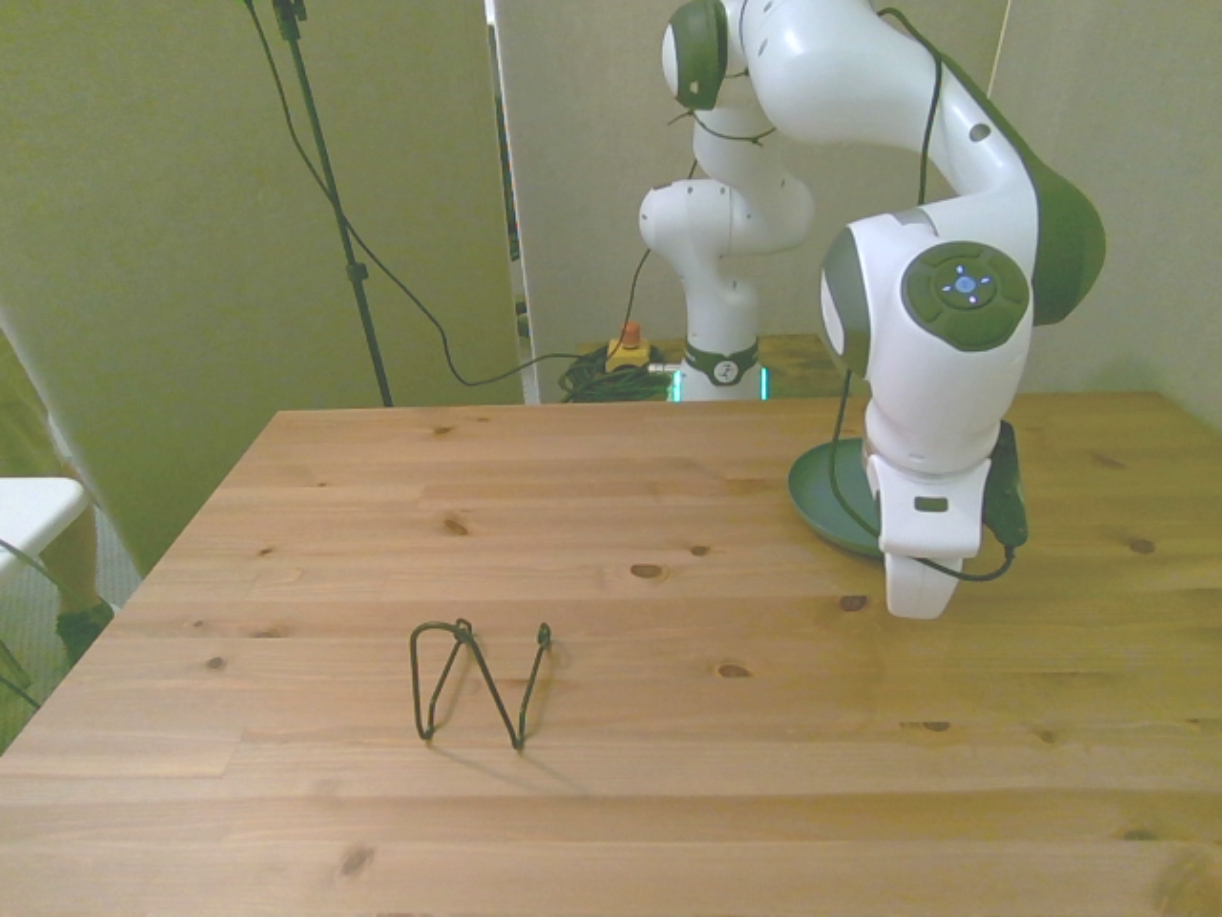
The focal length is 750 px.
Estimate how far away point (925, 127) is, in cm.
58.4
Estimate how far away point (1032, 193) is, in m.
0.486
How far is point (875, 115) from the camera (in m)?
0.596
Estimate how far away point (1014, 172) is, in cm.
51.3
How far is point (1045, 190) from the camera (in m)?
0.485
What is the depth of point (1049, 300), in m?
0.489
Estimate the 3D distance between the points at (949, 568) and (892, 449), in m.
0.093
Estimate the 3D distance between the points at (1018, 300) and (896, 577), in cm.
20.7
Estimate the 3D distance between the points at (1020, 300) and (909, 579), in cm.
20.6
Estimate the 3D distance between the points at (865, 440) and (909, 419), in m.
0.073
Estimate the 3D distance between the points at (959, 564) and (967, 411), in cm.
12.5
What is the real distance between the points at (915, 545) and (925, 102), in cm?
33.8
